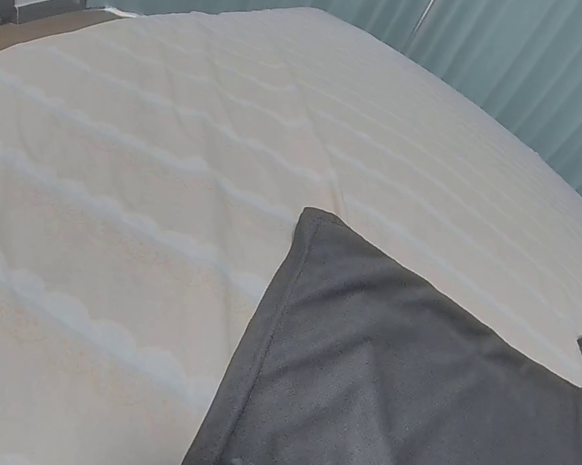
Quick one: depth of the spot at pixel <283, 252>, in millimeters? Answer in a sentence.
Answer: The camera is separated from the spot at pixel <283, 252> by 243 mm.
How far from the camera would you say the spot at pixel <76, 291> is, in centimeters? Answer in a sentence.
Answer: Relative to the camera, the spot at pixel <76, 291> sits at a depth of 16.1 cm.
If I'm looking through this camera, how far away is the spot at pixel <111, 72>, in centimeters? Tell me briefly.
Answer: The spot at pixel <111, 72> sits 33.9 cm from the camera.
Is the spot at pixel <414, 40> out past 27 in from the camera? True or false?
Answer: True.
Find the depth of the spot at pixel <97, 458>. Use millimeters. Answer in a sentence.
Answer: The camera sees the spot at pixel <97, 458> at a depth of 111 mm.
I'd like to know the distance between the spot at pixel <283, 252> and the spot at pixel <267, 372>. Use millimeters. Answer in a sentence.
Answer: The straight-line distance between the spot at pixel <283, 252> and the spot at pixel <267, 372> is 92 mm.
